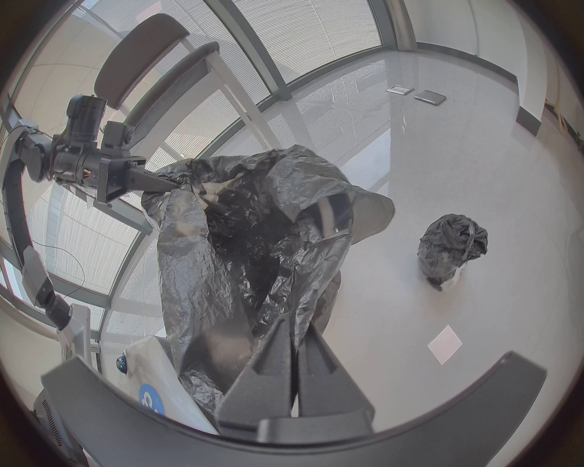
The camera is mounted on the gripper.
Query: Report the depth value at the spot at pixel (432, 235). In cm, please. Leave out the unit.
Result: 18.6
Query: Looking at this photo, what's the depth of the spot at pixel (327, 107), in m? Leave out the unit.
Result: 0.660
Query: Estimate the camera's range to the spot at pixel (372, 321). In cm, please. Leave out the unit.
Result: 26.8
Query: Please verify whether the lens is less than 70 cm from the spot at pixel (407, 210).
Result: Yes
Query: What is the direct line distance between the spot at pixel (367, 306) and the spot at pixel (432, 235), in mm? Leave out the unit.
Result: 185
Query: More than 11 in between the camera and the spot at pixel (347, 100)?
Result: Yes
